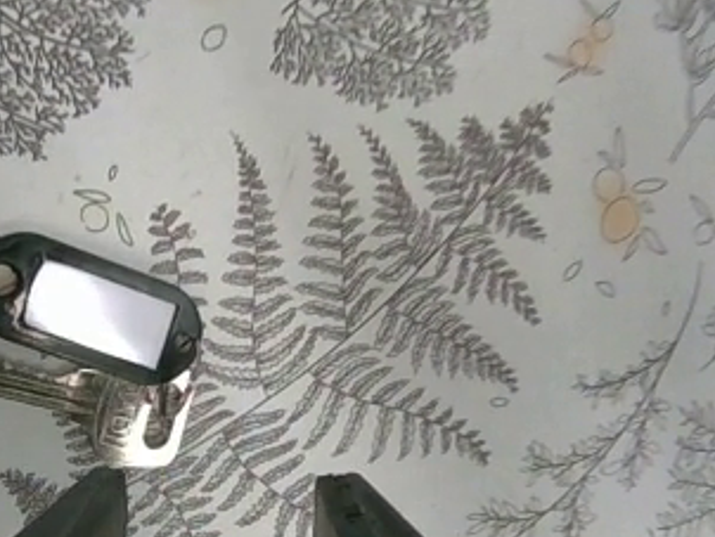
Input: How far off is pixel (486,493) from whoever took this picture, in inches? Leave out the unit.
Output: 9.3
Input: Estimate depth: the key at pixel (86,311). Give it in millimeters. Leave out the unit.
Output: 182
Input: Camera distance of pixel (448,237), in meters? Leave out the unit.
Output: 0.227
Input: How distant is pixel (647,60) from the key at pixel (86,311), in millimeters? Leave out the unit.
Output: 158
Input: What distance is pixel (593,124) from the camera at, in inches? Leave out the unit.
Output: 9.7
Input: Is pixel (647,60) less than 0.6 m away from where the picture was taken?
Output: Yep.
